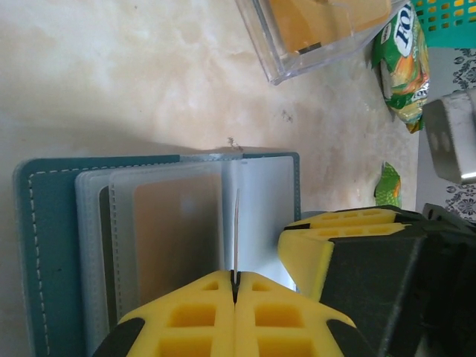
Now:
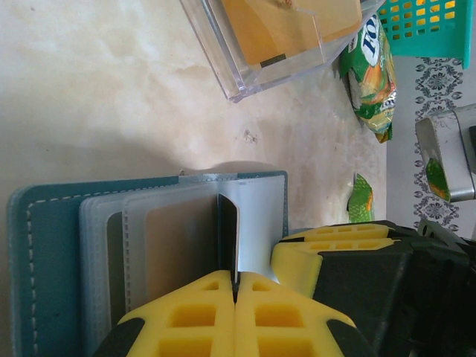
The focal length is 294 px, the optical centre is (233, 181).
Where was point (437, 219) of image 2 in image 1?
[470, 215]
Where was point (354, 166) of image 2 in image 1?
[383, 154]
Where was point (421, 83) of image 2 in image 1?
[459, 76]
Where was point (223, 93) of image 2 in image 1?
[266, 76]
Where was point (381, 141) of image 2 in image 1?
[411, 131]
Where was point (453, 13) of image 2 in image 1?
out of view
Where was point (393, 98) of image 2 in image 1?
[426, 89]
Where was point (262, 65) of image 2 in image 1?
[300, 53]
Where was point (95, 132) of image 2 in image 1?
[171, 100]
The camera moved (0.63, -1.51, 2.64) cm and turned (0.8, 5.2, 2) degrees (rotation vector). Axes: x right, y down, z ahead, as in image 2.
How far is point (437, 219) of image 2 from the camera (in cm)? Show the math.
In image 1: (470, 215)
Lens distortion: small
Without the rotation = (470, 215) rotated by (-0.8, -5.2, -2) degrees = (430, 210)
Parallax in y = 210 - 219 = -9 px, too small to triangulate
Depth by eye ≈ 54.8 cm
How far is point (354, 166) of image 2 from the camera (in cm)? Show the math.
In image 1: (383, 154)
Lens distortion: small
Without the rotation = (383, 154) rotated by (-0.8, -5.2, -2) degrees = (350, 155)
Parallax in y = 155 - 166 = -11 px
Pixels from centre = 155 - 181 = -26 px
Depth = (focal length × move down - pixels from centre × move ahead) / parallax = (294 × (-1.51) - (-26) × 2.64) / (-11) = (-443.94 - (-68.64)) / (-11) = -375.3 / (-11) = 34.1 cm
